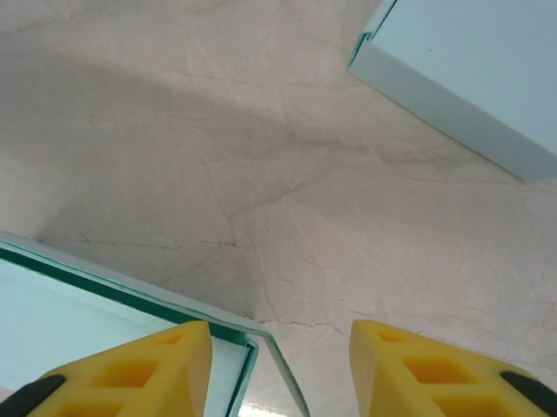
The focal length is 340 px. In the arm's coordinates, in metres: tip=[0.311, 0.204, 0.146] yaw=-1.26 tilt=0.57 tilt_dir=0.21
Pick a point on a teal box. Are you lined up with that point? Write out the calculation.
Teal box: pixel (471, 65)
Where the gripper would land: (265, 284)
Error right in the picture ≈ 0.120 m
Error up in the picture ≈ 0.129 m
Picture right, in the arm's axes = (cos(yaw), sin(yaw)) = (cos(-1.26), sin(-1.26)) = (0.306, -0.952)
Picture up, in the arm's axes = (-sin(yaw), cos(yaw)) = (0.952, 0.306)
Move = error right × picture right + error up × picture up = 0.120 × (0.306, -0.952) + 0.129 × (0.952, 0.306) = (0.160, -0.075) m
Goal = tip + move = (0.311, 0.204) + (0.160, -0.075) = (0.471, 0.129) m
Distance to move = √(0.160² + (-0.075)²) = 0.177 m
Lined up (within 0.02 m)? 0.177 ≥ 0.02, so no
